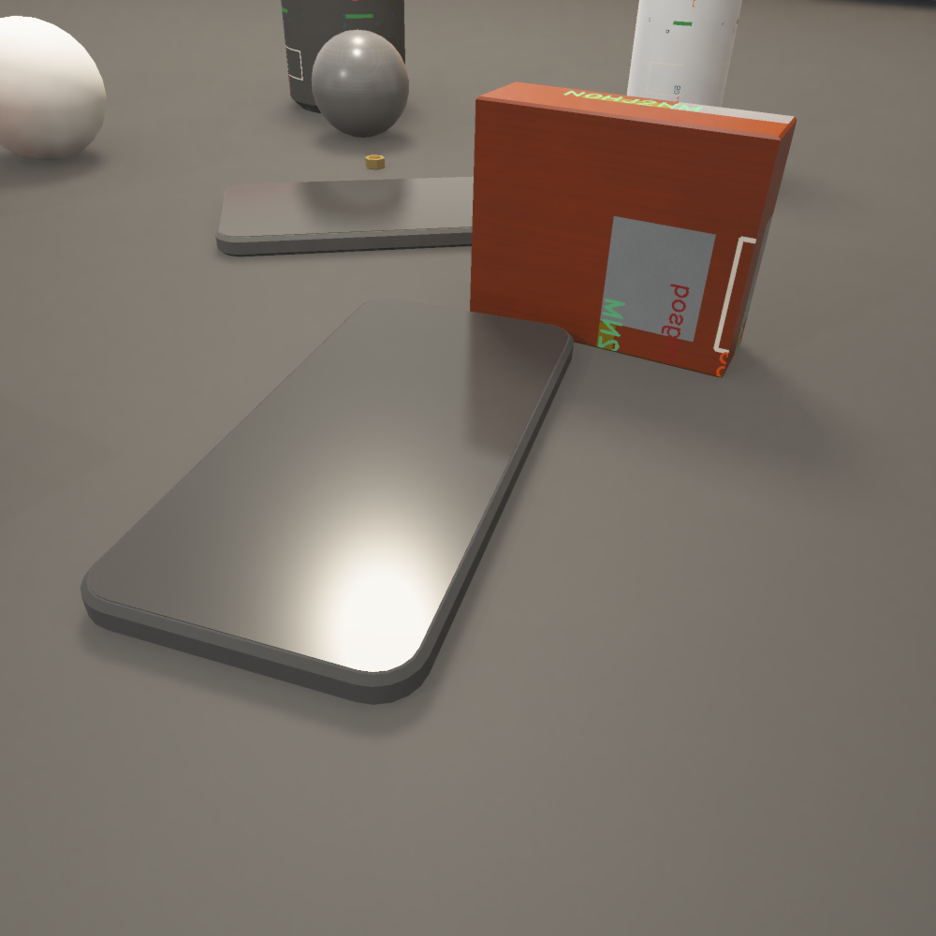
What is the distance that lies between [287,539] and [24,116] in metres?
0.335

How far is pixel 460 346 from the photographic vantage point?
24.6 centimetres

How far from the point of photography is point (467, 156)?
451 millimetres

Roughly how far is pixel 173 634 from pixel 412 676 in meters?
0.047

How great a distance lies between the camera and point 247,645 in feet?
0.486

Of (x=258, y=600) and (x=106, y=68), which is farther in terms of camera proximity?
(x=106, y=68)

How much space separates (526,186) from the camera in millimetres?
246

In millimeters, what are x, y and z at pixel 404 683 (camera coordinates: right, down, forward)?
(-12, 39, 145)

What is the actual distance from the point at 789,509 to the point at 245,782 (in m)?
0.140

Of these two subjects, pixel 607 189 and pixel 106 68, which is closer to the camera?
pixel 607 189

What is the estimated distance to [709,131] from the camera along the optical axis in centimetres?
21.4

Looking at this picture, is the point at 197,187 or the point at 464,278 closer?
the point at 464,278

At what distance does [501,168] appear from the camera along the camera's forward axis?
247 millimetres

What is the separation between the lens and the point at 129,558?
16.6cm

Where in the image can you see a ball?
(47, 91)

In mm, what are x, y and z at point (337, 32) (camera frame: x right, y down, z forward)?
(-81, -270, 491)

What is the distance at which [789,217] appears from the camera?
379 millimetres

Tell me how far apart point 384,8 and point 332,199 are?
215 millimetres
